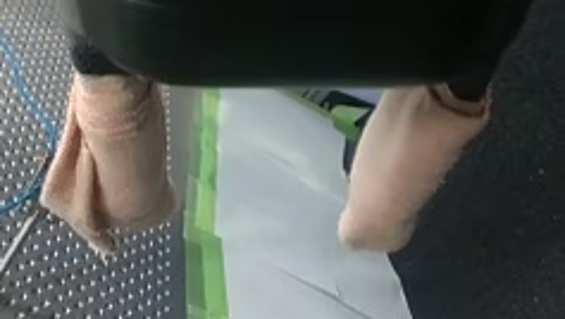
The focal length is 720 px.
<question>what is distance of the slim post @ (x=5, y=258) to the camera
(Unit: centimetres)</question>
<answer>Somewhere near 59.5 cm.</answer>
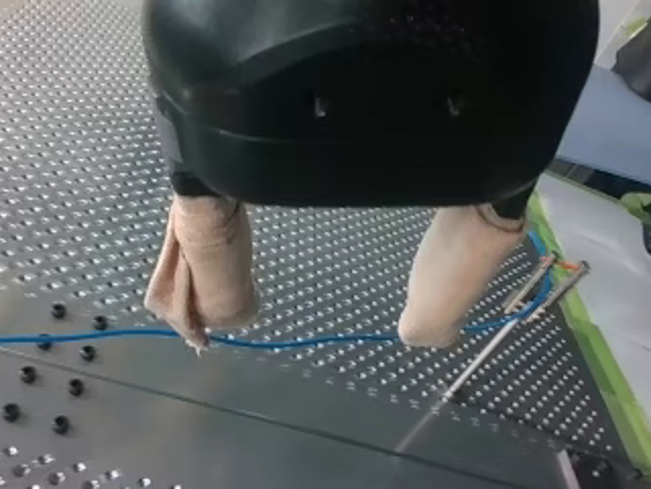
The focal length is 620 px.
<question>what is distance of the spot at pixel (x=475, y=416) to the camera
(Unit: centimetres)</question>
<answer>Somewhere near 55.3 cm.</answer>
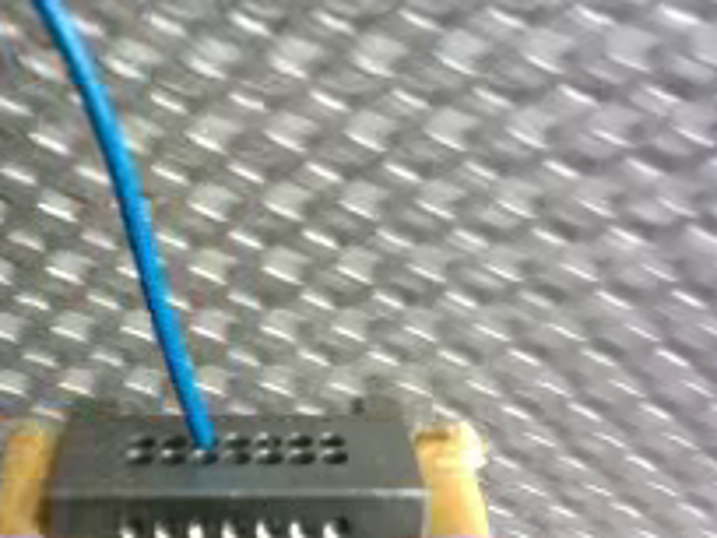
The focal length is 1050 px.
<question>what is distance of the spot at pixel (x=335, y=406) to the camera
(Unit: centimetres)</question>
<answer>Somewhere near 29.8 cm.</answer>
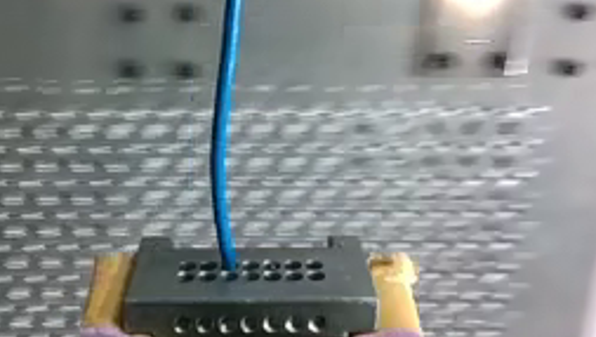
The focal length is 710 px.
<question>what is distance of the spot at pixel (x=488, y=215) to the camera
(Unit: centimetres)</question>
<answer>Somewhere near 43.5 cm.</answer>
